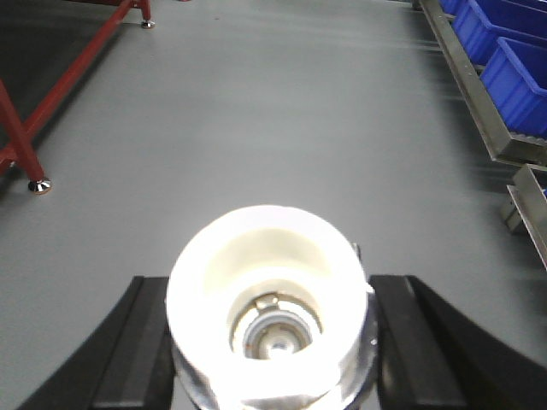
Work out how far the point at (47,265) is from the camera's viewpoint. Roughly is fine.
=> Roughly 1.4 m from the viewpoint.
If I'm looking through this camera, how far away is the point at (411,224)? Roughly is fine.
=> About 1.5 m.
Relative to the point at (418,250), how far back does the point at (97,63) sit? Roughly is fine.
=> The point at (97,63) is farther by 0.6 m.
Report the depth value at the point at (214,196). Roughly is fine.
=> About 1.6 m.
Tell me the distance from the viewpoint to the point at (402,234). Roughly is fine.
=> 1.5 m, roughly.
